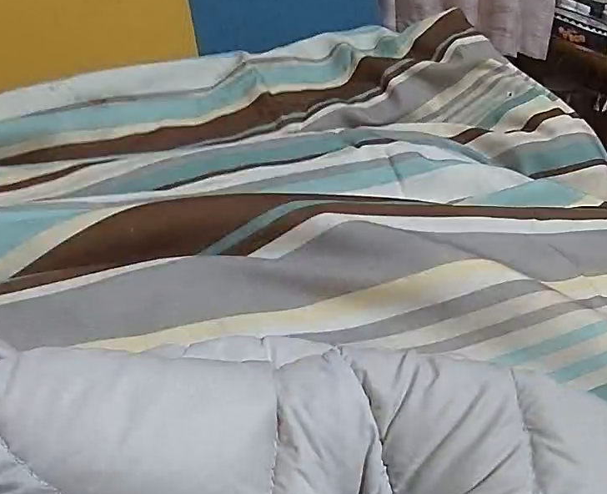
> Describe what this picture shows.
A rumpled striped cover is spread out with a light grey quilted item in front of it and yellow and blue panels behind.
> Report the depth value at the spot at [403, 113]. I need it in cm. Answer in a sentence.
From the viewpoint of this photo, the spot at [403, 113] is 71.6 centimeters away.
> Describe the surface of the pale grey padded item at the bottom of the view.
It is quilted, with stitched seams dividing it into puffy sections.
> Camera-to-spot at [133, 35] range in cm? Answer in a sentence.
In this image, the depth of the spot at [133, 35] is roughly 70.5 centimeters.
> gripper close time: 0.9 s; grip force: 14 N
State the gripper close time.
0.9 s
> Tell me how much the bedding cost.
Can't tell from the photo.
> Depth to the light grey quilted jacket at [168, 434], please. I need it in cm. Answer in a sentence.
Relative to the camera, the light grey quilted jacket at [168, 434] sits at a depth of 8.7 centimeters.
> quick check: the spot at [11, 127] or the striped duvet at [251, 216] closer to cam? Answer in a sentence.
Comparing how far the spot at [11, 127] and the striped duvet at [251, 216] are from the camera, the nearer is the striped duvet at [251, 216].
